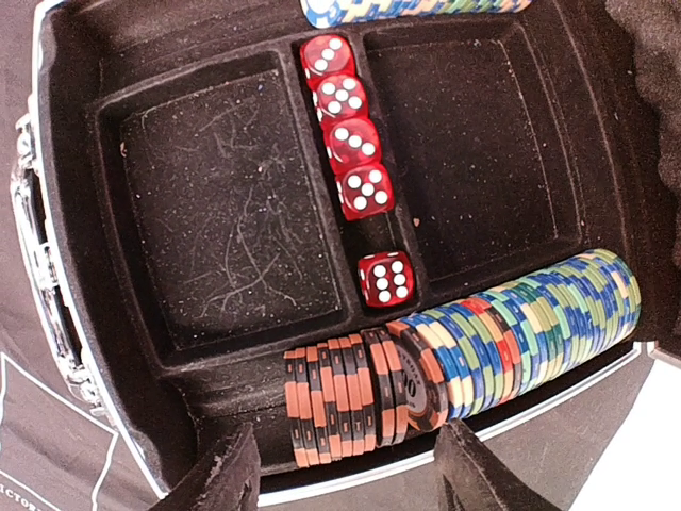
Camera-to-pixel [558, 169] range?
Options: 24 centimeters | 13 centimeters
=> 13 centimeters
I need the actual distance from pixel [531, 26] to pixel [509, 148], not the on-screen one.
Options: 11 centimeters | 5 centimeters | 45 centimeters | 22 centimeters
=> 5 centimeters
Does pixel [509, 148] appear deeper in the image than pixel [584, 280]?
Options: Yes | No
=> Yes
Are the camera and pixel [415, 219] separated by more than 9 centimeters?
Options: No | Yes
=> Yes
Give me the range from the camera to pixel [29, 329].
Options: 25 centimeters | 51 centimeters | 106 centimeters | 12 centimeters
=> 12 centimeters
